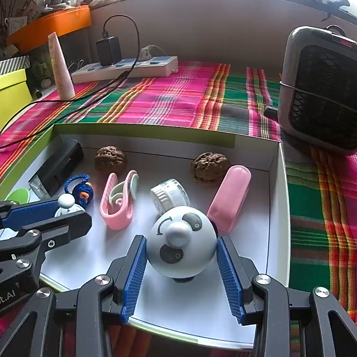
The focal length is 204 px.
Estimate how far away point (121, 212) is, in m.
0.14
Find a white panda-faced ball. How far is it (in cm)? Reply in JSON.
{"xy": [181, 242], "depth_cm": 10.8}
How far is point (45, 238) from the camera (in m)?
0.10
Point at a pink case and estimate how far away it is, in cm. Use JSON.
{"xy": [231, 196], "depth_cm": 13.2}
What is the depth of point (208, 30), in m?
0.40
